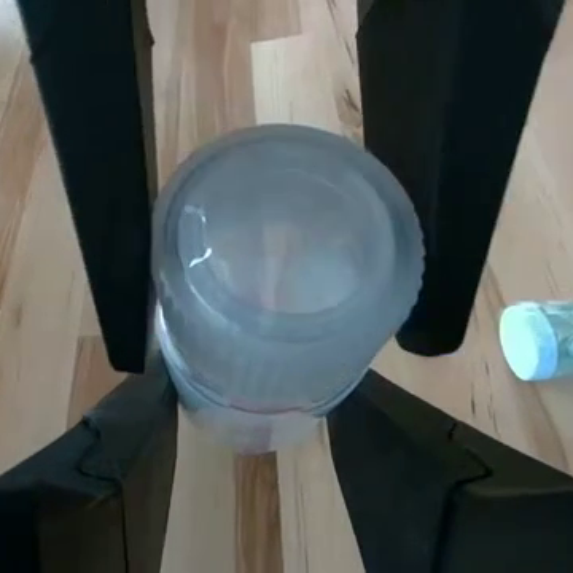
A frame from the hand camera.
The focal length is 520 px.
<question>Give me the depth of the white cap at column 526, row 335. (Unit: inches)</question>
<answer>7 in.</answer>
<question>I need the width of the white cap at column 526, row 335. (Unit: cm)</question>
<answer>2 cm.</answer>
